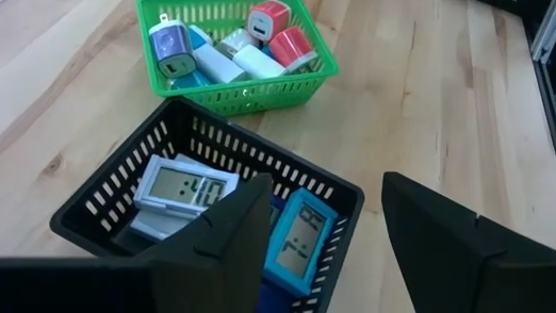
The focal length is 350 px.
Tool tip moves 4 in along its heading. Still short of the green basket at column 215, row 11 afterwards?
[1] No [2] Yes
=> [2] Yes
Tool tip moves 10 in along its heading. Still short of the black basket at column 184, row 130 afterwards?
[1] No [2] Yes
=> [1] No
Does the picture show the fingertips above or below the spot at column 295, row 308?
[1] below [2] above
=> [2] above
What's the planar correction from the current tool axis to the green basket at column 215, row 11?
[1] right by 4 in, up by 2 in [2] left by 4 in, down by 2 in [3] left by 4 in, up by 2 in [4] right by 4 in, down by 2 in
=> [3] left by 4 in, up by 2 in
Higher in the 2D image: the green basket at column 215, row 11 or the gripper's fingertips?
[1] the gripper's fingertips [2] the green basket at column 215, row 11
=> [2] the green basket at column 215, row 11
